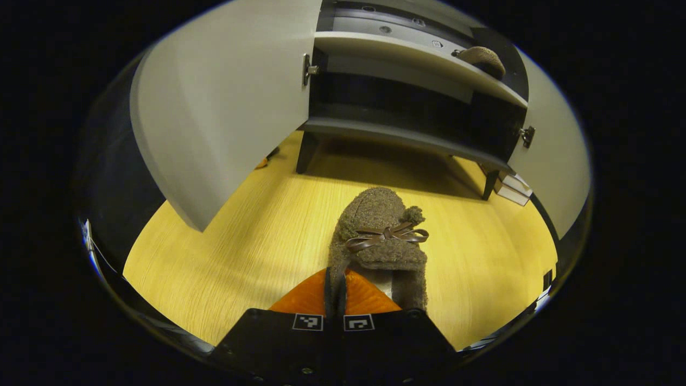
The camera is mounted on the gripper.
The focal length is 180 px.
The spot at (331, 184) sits 31 cm from the camera.
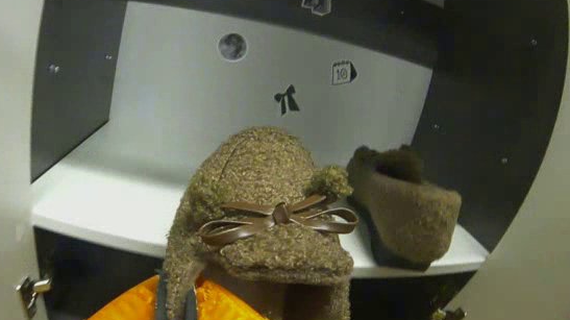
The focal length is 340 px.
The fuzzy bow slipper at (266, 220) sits 14 cm from the camera.
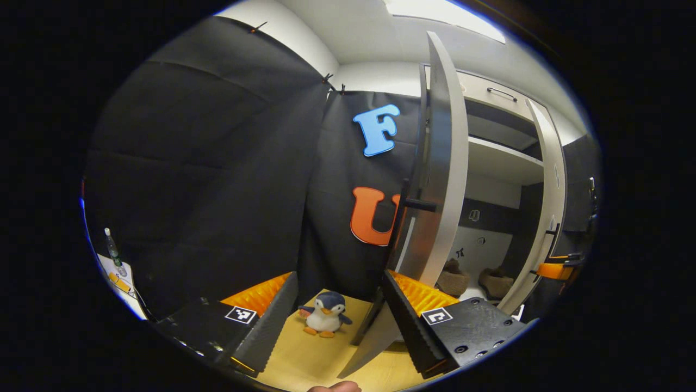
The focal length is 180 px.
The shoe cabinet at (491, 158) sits 36 cm from the camera.
